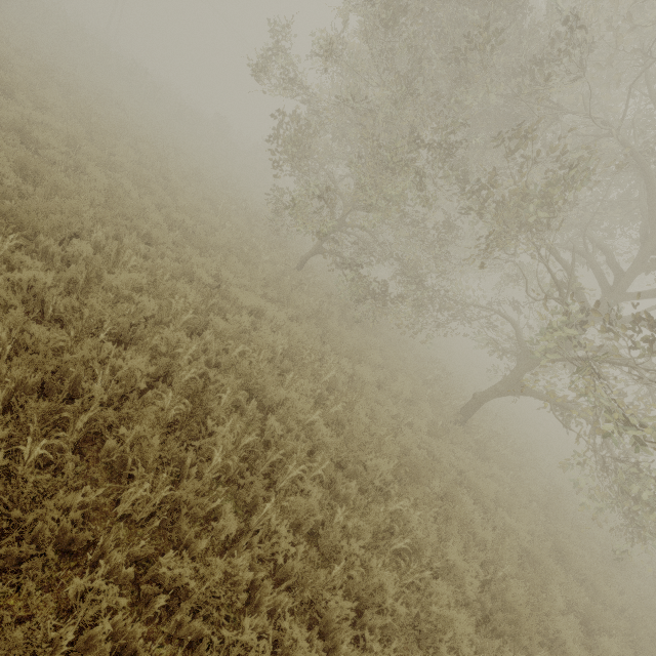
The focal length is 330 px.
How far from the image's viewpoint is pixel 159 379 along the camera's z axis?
16.1 ft

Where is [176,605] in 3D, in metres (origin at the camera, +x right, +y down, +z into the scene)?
(-1.41, 2.59, 3.07)

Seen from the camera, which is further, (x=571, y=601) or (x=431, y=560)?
(x=571, y=601)

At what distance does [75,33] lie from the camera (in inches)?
918

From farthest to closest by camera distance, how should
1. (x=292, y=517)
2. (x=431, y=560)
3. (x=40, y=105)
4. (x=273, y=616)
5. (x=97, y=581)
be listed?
(x=40, y=105) → (x=431, y=560) → (x=292, y=517) → (x=273, y=616) → (x=97, y=581)

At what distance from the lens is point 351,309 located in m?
12.8

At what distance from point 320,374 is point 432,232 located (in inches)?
770

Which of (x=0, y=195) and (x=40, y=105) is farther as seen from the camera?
(x=40, y=105)

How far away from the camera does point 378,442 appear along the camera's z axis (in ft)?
22.2

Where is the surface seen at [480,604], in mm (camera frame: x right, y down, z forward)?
(2371, 4303, 5109)

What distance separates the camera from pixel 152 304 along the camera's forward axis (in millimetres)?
5746

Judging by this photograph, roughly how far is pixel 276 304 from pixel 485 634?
788 centimetres

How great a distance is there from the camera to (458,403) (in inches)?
477

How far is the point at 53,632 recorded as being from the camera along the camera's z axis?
2.46 m

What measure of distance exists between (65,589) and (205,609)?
1205mm

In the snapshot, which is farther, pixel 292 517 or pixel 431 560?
pixel 431 560

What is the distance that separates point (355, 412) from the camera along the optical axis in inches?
284

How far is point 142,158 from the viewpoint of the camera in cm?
1259

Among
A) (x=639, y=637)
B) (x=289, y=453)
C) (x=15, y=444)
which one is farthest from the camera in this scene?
(x=639, y=637)

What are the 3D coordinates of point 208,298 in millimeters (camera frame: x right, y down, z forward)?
(-2554, -625, 7016)

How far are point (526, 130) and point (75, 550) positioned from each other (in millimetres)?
9500

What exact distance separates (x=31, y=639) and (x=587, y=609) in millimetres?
9399

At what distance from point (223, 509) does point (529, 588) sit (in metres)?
6.08
